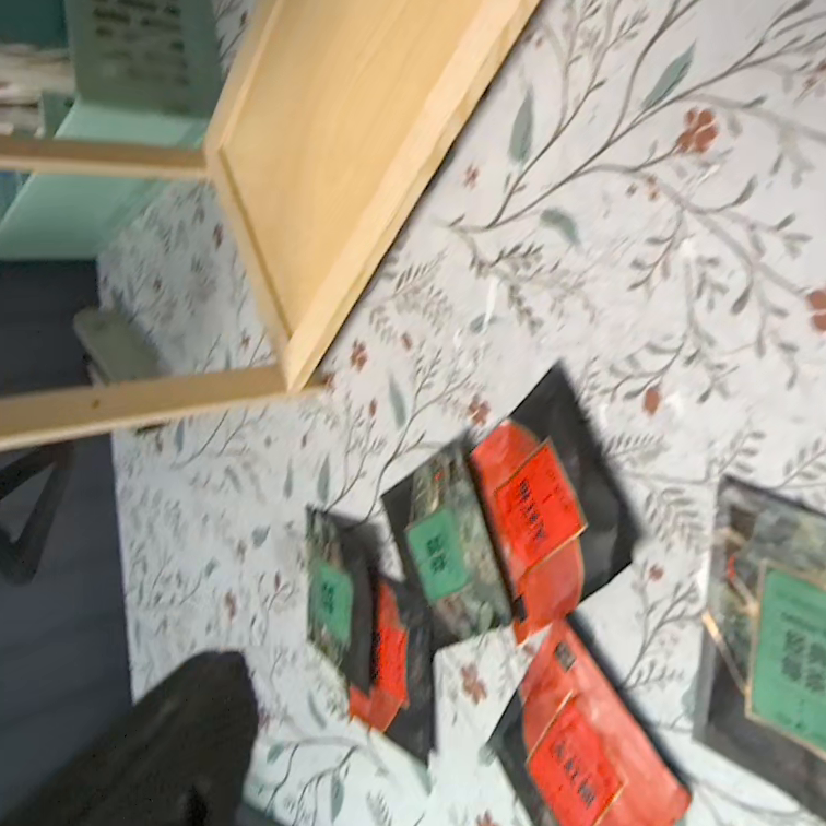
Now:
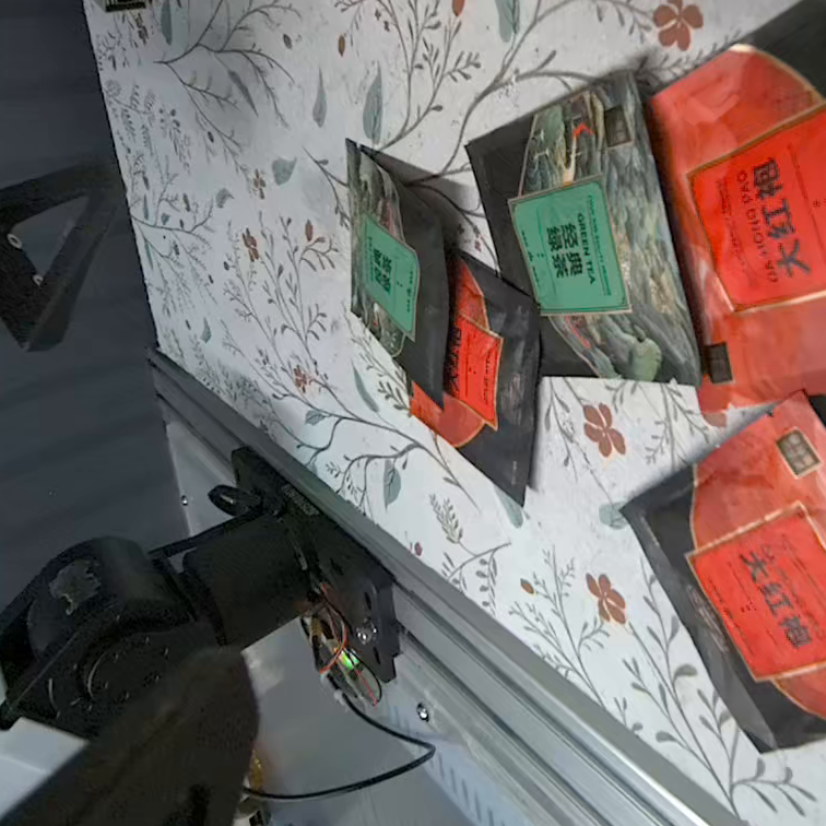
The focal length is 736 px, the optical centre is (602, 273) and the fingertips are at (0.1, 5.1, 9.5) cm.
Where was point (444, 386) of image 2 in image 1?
[371, 680]
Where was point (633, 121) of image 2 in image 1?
[461, 468]
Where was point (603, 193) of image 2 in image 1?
[451, 513]
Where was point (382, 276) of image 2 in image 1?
[328, 602]
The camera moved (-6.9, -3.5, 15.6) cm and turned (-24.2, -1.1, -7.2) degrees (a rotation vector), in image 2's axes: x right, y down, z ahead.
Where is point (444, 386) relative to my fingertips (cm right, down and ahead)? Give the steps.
Match in image 1: (371, 680)
Lens distortion: small, but non-square pixels can throw off triangulation
Depth ≈ 29.8 cm
Right of the camera ≈ -6.4 cm
Down from the camera ≈ 4.3 cm
Offset = (right, down, depth) - fingertips = (-6.4, 4.3, 29.8) - (0.1, 5.1, 9.5) = (-6.5, -0.8, 20.3) cm
Is that point where the fingertips would close? no
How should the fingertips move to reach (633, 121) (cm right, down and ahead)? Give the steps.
Match in image 1: (461, 468)
Lens distortion: small
With the camera's turn undone = (461, 468) rotated by (24.2, 1.1, 7.2) degrees = (475, 134)
Parallax in x = 475 - 633 = -158 px
Pixels from centre = 475 - 602 = -127 px
Depth = (focal length * move right - pixels from centre * move ahead) / parallax = (736 * (-6.9) - (-127) * 15.6) / (-158) = (-5078.4 - (-1981.2)) / (-158) = -3097.2 / (-158) = 19.6 cm
Right of the camera ≈ 0.8 cm
Down from the camera ≈ -3.8 cm
Offset = (right, down, depth) - fingertips = (0.8, -3.8, 19.6) - (0.1, 5.1, 9.5) = (0.7, -8.9, 10.1) cm
Is that point where the fingertips would close? no
